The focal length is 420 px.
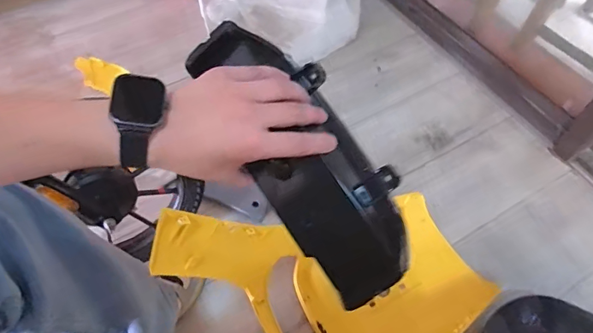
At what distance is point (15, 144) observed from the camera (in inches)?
12.42

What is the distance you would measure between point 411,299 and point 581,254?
391 millimetres

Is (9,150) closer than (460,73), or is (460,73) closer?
(9,150)

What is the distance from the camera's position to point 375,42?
1261mm

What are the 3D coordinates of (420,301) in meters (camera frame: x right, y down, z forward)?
(0.242, 0.263, 0.821)

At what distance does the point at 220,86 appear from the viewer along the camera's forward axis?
0.348 m

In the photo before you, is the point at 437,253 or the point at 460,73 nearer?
the point at 437,253

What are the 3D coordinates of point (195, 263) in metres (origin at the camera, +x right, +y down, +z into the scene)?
(-0.150, 0.144, 0.628)

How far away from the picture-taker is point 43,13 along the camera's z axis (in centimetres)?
134.6

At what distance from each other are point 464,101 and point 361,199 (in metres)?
0.880

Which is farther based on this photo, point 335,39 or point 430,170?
point 335,39

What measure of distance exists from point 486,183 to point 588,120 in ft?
0.855

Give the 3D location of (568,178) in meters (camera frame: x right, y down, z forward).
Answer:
(0.647, 0.028, 1.002)

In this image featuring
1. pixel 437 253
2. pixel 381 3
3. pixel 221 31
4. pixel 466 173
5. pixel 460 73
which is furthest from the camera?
pixel 381 3

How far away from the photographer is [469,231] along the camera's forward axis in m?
0.951

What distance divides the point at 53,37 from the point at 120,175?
795 millimetres

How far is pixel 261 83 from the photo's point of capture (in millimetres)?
359

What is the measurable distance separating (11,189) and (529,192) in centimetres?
100.7

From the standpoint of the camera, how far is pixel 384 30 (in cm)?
128.6

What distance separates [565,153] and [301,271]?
2.269 feet

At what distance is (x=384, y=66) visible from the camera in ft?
4.000

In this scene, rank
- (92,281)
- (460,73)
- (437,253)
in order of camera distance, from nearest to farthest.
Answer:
(92,281)
(437,253)
(460,73)

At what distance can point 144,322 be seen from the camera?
0.660m
